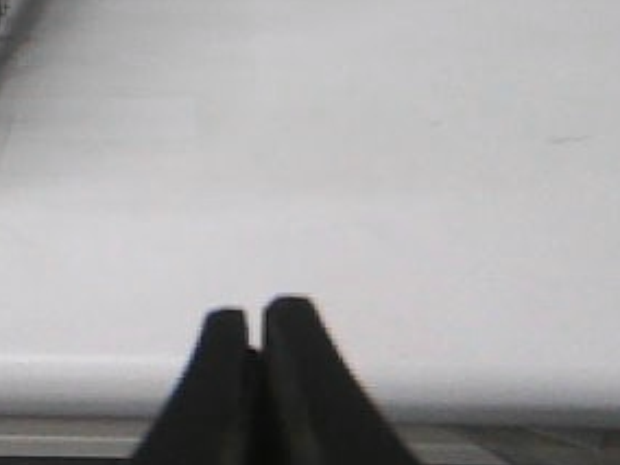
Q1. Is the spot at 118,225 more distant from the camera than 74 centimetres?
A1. no

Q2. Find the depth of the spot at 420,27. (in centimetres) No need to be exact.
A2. about 51 centimetres

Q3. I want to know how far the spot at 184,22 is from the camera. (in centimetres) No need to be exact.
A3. about 51 centimetres

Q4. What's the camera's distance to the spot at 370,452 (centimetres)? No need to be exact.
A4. about 9 centimetres

